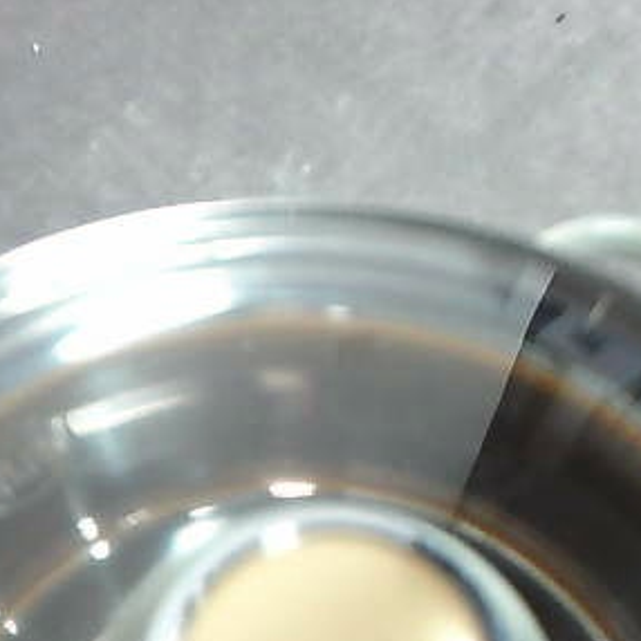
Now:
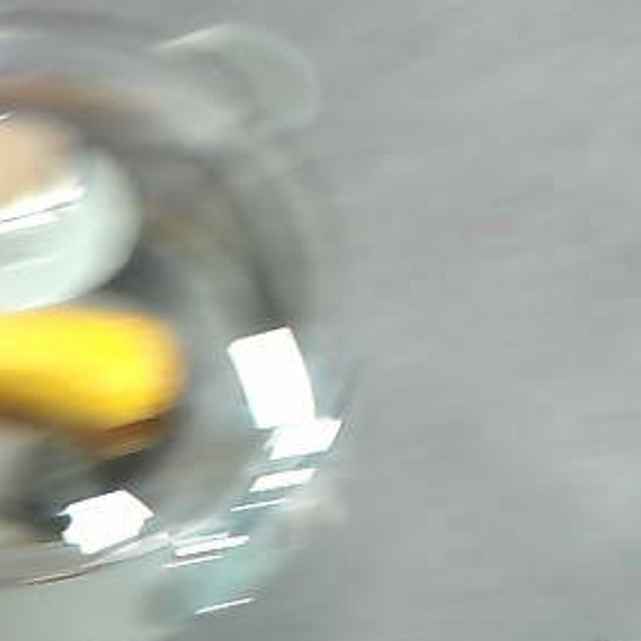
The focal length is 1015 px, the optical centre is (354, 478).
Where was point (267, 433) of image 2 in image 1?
out of view
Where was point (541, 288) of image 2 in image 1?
out of view
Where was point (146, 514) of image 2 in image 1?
out of view
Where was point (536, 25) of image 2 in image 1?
out of view
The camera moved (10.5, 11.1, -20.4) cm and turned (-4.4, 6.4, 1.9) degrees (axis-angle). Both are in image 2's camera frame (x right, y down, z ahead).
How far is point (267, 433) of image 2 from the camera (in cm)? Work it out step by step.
In image 1: out of view, so can't triangulate
Estimated depth ≈ 38.0 cm
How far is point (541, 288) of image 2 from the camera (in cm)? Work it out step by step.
In image 1: out of view, so can't triangulate
Estimated depth ≈ 58.0 cm
